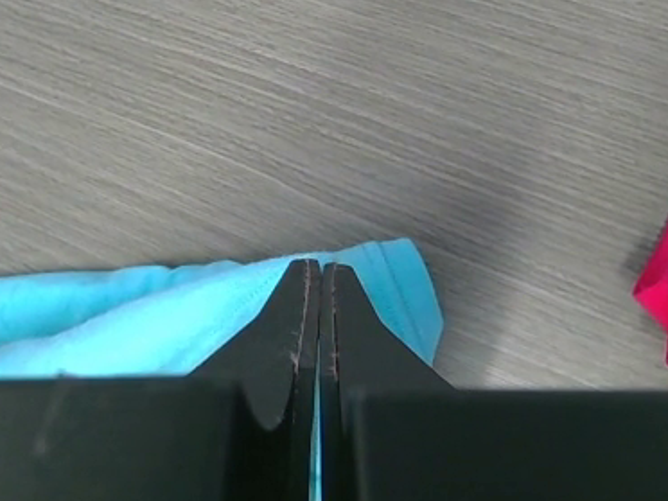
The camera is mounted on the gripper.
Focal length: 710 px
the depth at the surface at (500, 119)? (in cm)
31.4 cm
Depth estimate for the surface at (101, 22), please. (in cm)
36.3 cm
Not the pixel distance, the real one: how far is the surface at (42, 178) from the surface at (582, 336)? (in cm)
28.3 cm
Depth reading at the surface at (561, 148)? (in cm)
30.8 cm
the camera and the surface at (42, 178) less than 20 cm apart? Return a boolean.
false
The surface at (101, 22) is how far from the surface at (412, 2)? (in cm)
16.5 cm
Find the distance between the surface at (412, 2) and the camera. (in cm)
32.3 cm
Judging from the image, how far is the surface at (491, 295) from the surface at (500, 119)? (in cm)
7.9 cm
